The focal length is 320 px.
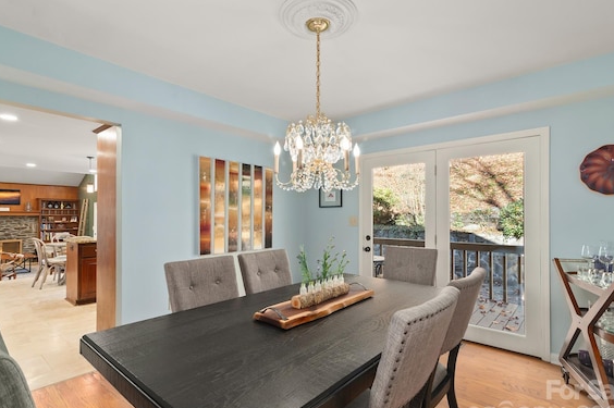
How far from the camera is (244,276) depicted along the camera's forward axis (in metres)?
2.40

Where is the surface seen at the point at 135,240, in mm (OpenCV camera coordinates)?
(-1550, 337, 2921)

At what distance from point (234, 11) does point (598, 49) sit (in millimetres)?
2563

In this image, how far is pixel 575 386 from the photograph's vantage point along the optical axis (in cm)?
236

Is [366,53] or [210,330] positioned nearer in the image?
[210,330]

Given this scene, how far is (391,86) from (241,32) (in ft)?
4.84

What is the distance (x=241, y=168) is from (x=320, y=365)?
298cm

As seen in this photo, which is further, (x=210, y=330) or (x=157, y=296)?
(x=157, y=296)

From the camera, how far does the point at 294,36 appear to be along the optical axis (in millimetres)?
2173

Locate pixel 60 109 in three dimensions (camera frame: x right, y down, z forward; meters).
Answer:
(-1.92, -0.73, 2.54)

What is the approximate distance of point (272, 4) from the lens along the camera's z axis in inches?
73.7

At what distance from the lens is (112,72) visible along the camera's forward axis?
8.44ft

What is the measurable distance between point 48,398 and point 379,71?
3.52 meters

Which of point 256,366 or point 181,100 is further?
point 181,100

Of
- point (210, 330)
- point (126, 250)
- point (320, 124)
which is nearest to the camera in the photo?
point (210, 330)

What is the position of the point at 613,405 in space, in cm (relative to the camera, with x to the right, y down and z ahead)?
(185, 122, 189)

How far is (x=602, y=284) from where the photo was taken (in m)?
2.07

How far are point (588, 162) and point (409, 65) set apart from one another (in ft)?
5.44

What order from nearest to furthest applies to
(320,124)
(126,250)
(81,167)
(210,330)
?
(210,330)
(320,124)
(126,250)
(81,167)

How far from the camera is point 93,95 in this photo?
256cm

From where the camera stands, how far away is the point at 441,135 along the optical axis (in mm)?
3400

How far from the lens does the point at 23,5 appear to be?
1883mm

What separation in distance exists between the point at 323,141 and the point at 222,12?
37.9 inches
